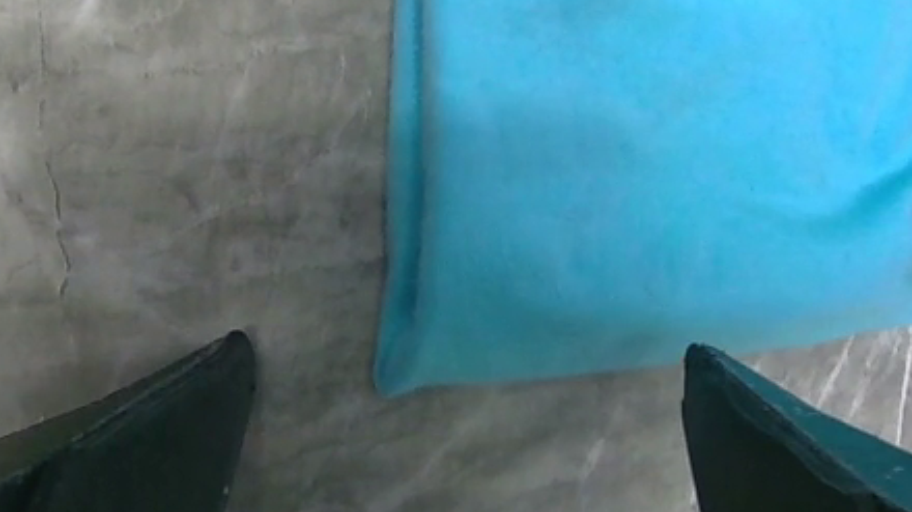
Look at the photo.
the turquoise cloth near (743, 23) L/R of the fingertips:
Right
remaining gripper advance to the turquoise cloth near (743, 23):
7.4 centimetres
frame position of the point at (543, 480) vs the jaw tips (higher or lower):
Lower
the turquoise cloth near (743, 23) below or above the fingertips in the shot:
Above
